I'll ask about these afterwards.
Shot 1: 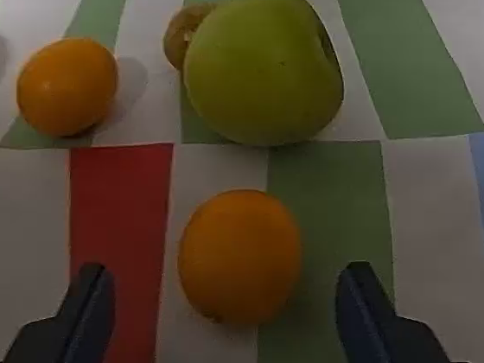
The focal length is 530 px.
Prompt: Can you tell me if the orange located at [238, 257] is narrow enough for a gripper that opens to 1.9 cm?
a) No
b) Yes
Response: a

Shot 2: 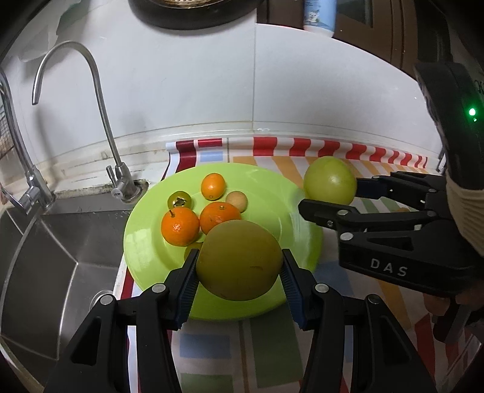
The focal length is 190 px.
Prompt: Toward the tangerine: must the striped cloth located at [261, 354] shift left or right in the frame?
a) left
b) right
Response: a

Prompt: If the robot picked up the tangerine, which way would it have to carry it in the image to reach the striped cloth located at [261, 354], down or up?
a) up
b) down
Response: b

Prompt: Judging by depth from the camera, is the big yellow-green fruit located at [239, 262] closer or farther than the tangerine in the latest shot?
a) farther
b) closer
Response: b

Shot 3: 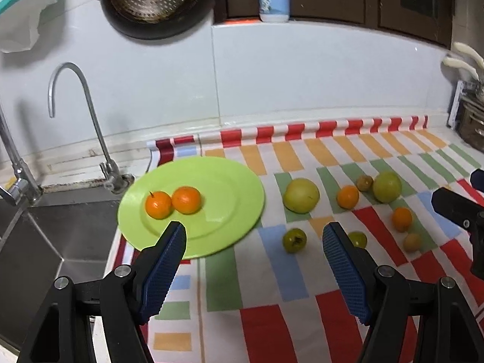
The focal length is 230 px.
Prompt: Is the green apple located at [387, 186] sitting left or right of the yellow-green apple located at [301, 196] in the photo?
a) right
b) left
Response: a

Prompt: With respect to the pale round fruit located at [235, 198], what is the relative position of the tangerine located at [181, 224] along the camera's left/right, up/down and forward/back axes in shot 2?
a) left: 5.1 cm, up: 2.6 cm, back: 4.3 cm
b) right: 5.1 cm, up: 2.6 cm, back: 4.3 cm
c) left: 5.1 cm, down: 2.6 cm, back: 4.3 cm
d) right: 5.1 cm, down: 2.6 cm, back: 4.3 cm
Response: c

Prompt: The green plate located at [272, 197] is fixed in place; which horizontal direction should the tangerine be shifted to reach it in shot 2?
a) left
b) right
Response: b

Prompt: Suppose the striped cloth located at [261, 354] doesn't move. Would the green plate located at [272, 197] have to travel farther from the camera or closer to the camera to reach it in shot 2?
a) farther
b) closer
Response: b

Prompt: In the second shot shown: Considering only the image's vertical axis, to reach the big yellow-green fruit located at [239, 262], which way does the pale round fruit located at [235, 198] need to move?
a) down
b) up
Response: a

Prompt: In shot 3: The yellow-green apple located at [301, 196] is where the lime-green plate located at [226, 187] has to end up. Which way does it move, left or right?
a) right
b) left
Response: a

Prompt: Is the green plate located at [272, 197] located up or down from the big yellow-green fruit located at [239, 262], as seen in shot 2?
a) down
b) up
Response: b

